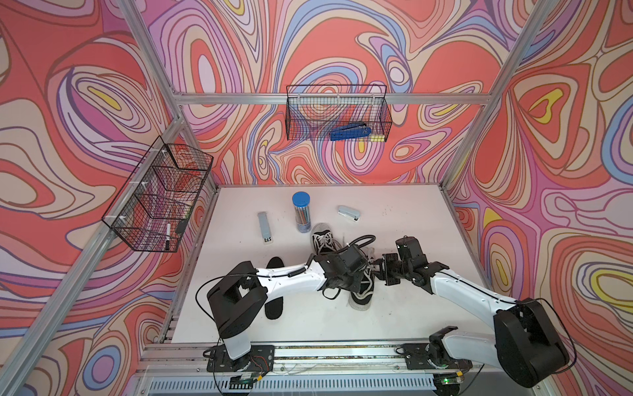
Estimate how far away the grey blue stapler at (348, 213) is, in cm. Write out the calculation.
Opposite edges: (337, 207), (360, 219)
Actual size ≈ 11.3 cm
Size in the image = √((360 − 337)² + (219 − 207)²) = 26 px
Focal length ≈ 240 px
Depth = focal length × actual size ÷ size in the image = 240 × 11.3 ÷ 26 = 104.3 cm
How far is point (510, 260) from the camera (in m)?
0.843
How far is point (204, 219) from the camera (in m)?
1.151
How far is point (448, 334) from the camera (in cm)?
65.4
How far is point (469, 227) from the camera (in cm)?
106.7
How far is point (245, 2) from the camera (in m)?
0.716
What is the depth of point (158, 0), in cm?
70.3
